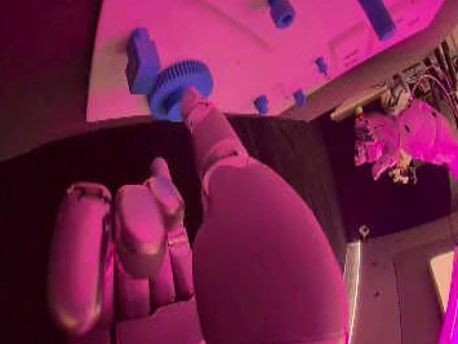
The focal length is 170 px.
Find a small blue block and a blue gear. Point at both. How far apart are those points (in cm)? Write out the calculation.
Small blue block: at (143, 67), depth ≈ 8.0 cm
Blue gear: at (170, 84), depth ≈ 12.6 cm
Difference across the image ≈ 1.7 cm
Depth difference = 12.6 - 8.0 = 4.6 cm
Total distance = √(difference across the image² + depth difference²) = √(1.7² + 4.6²) = 4.9 cm
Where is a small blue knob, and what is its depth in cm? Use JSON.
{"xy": [283, 13], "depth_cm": 7.1}
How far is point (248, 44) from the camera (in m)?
0.128
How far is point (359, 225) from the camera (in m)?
2.120
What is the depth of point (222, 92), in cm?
19.7
